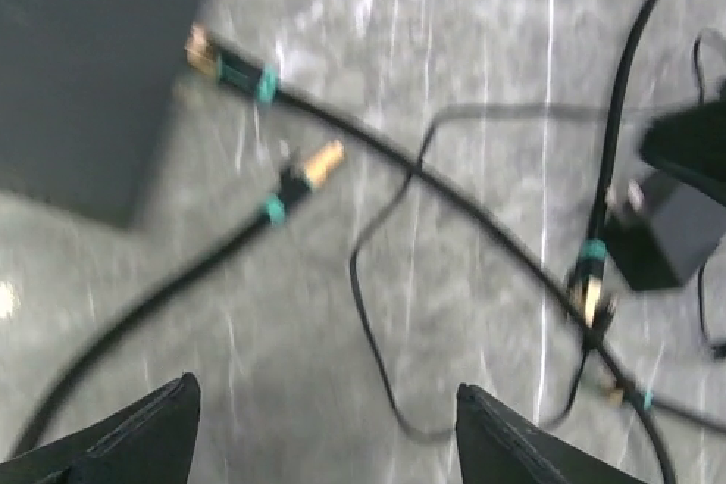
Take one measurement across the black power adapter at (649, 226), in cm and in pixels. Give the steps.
Physical size ≈ 5.1 cm
Edges: (622, 205), (701, 265)
Apparent size = √((701 - 622)² + (265 - 205)²) = 99 px
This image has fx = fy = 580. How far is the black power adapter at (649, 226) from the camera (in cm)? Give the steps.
Depth = focal length × physical size / apparent size = 580 × 5.1 / 99 = 29.9 cm
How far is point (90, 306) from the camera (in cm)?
19.7
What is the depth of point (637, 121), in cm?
33.0
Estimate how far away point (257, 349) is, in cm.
22.1
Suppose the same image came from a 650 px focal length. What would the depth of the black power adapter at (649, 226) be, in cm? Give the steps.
Depth = focal length × physical size / apparent size = 650 × 5.1 / 99 = 33.5 cm
